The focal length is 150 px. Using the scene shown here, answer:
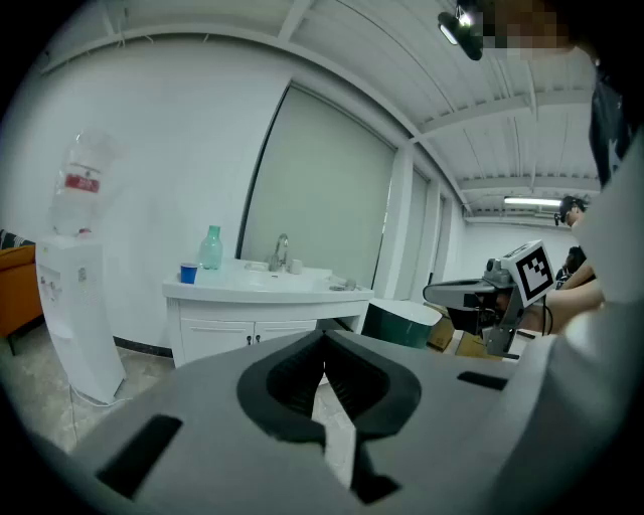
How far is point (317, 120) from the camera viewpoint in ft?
3.910

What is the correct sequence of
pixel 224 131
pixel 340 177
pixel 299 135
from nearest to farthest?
pixel 224 131, pixel 299 135, pixel 340 177

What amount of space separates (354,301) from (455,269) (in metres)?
3.650

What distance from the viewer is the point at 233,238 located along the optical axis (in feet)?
2.960

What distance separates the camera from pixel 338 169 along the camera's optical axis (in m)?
1.375

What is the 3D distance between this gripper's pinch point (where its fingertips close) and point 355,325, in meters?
0.874

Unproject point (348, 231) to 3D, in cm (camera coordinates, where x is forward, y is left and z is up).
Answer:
(152.7, -27.0, 25.2)

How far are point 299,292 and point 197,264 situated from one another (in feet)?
2.079

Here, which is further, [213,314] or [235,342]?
[235,342]

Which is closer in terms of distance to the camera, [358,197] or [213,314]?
[213,314]

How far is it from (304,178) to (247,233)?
0.668m

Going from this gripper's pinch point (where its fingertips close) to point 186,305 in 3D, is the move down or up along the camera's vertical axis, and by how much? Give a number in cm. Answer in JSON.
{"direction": "down", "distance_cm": 12.4}

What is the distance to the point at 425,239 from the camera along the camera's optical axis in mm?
2277

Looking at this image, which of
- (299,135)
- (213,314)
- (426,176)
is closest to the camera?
(213,314)

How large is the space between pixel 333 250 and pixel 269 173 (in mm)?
888

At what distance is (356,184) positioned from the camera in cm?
151.0

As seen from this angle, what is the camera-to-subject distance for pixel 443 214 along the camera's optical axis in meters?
2.614

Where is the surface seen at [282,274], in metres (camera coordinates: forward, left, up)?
(0.998, 0.269, -0.120)

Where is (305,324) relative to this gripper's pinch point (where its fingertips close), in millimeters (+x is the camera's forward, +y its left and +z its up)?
(577, 89, -273)

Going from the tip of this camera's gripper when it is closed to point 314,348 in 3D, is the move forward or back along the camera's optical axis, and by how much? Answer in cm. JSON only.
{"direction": "back", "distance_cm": 2.0}

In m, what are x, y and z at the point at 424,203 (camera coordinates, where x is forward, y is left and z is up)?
(2.241, -1.743, 0.905)

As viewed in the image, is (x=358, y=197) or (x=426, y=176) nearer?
(x=358, y=197)

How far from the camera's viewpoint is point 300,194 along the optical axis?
4.011ft

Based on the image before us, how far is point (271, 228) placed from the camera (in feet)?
3.732

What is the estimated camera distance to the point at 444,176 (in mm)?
2217

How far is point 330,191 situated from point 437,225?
6.719 ft

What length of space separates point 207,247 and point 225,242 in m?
0.176
